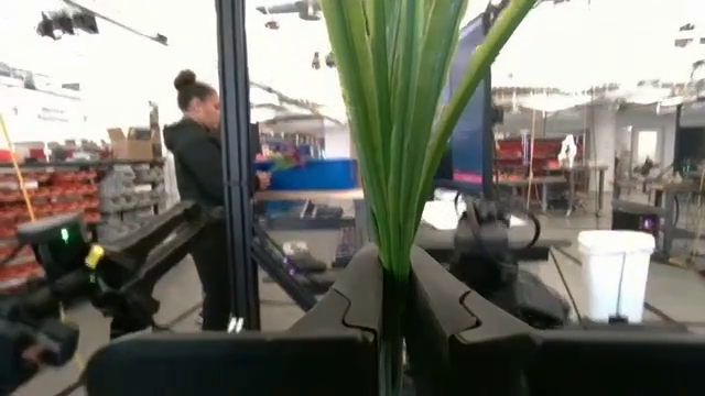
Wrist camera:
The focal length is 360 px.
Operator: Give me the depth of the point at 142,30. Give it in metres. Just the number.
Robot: 3.13
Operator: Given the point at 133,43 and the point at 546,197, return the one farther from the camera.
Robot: point at 546,197
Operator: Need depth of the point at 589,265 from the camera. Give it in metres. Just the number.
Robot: 2.76
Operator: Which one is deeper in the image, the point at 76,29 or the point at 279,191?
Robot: point at 76,29
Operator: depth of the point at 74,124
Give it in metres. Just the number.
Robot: 2.96
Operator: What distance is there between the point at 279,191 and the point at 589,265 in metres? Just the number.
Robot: 2.43
